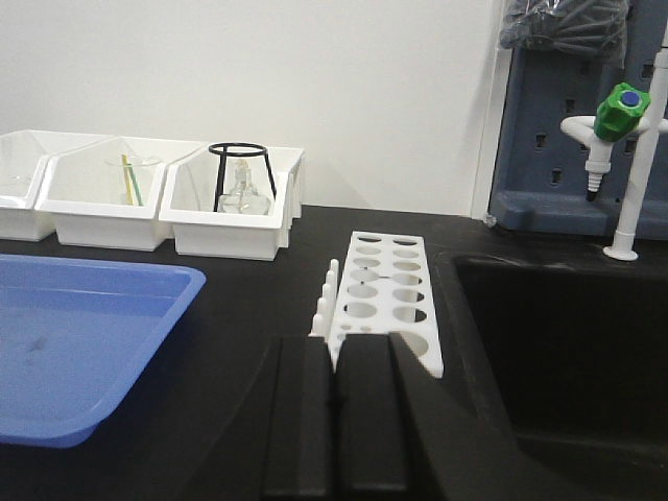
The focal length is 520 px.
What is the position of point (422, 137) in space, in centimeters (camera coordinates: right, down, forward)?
(15.0, -16.7, 87.3)

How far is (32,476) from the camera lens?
33.1 cm

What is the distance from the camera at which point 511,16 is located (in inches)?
28.63

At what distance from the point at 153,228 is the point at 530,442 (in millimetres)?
606

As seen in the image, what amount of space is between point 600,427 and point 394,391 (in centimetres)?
79.9

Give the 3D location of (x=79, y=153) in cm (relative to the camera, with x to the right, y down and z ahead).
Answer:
(-35.4, -11.6, 73.0)

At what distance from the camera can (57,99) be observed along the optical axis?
35.77 inches

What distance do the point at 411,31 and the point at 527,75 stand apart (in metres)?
0.191

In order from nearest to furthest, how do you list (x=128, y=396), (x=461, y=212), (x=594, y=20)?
(x=128, y=396), (x=594, y=20), (x=461, y=212)

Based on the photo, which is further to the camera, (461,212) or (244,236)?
(461,212)

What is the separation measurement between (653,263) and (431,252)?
0.309m

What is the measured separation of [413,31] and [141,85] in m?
0.463

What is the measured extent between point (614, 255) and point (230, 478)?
790 millimetres

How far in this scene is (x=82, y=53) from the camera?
0.877m

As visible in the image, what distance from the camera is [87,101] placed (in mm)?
904

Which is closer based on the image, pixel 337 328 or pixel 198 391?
pixel 337 328

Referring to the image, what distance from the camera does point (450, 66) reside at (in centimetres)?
83.2

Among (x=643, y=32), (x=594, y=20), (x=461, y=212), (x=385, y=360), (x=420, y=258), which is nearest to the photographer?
(x=385, y=360)

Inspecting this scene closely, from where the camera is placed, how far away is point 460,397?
0.424m

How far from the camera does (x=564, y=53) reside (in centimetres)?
78.3

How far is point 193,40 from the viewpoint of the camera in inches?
33.60

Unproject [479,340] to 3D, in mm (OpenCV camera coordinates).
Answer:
(144, 103, 510)
